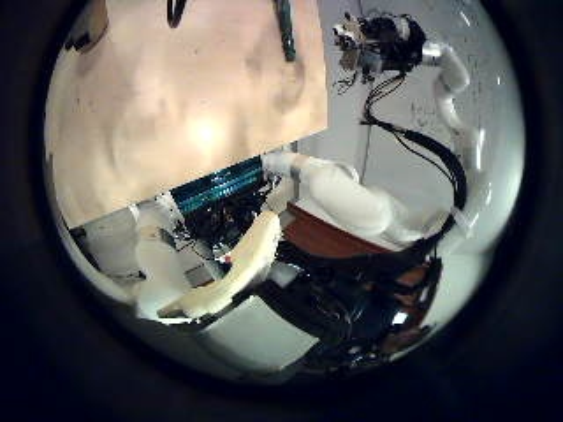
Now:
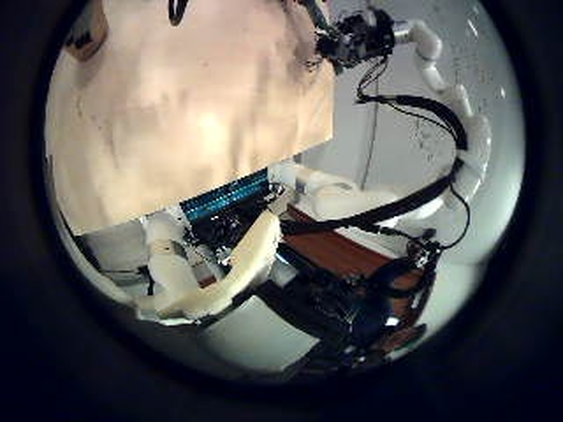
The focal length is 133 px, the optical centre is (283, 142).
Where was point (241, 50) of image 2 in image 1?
[232, 42]
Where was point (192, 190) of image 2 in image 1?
[183, 178]
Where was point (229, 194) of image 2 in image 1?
[222, 184]
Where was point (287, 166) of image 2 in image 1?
[282, 153]
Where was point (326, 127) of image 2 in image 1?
[321, 117]
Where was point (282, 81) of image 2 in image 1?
[273, 72]
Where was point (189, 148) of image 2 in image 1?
[181, 135]
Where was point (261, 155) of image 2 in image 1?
[254, 144]
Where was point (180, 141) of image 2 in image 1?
[173, 127]
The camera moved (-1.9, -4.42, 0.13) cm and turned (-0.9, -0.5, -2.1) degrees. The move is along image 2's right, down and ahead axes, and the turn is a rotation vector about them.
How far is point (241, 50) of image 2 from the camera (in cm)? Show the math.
In image 1: (232, 42)
Lens distortion: too large to triangulate
Depth ≈ 29.9 cm
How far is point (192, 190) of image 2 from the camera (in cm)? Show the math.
In image 1: (183, 178)
Lens distortion: too large to triangulate
Depth ≈ 28.4 cm
